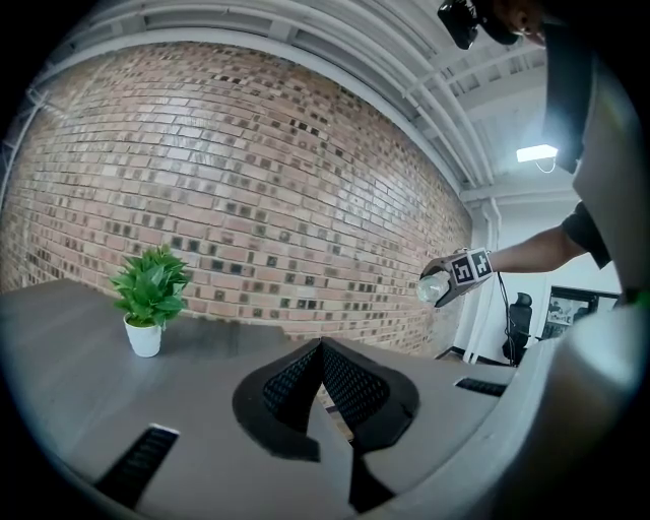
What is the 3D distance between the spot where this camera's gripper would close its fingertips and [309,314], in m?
0.68

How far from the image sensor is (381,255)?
95.2 cm

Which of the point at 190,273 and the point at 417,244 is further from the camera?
the point at 417,244

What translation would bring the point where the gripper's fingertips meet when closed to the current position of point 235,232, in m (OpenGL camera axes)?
(-0.375, 0.161, -0.462)

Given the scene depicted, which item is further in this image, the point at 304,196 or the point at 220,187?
the point at 304,196

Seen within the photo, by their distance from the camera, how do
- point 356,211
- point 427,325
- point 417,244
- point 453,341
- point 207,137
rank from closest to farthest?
point 207,137 → point 356,211 → point 417,244 → point 427,325 → point 453,341

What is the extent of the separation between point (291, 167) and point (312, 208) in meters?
0.23

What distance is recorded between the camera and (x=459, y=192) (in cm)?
168.4

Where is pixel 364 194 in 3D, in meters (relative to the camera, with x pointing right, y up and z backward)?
(0.237, 0.383, -0.863)

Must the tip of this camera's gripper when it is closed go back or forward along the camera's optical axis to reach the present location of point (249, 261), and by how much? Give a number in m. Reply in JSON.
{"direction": "forward", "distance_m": 0.496}

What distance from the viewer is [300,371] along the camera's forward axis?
7.4cm

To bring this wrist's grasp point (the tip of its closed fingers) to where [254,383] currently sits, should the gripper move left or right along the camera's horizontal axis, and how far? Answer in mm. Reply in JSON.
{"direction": "left", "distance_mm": 37}

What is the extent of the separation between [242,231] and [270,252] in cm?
15.0

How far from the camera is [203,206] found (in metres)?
0.51

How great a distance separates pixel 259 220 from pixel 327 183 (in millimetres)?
396

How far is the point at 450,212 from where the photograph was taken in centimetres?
151.2

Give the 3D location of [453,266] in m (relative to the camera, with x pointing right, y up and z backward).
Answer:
(0.293, -0.019, -0.288)

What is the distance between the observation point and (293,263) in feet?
2.27

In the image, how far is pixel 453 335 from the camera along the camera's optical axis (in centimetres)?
193.6

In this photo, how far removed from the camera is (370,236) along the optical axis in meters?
0.90

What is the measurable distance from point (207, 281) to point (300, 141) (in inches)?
30.94

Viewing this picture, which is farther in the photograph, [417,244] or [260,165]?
[417,244]

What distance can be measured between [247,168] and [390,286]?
1.09m

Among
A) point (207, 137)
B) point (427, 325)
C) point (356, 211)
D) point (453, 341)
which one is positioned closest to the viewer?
point (207, 137)

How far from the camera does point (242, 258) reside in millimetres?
592

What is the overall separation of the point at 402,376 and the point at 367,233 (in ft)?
2.91

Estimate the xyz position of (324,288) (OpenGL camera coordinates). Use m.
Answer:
(-0.001, -0.158, -0.775)
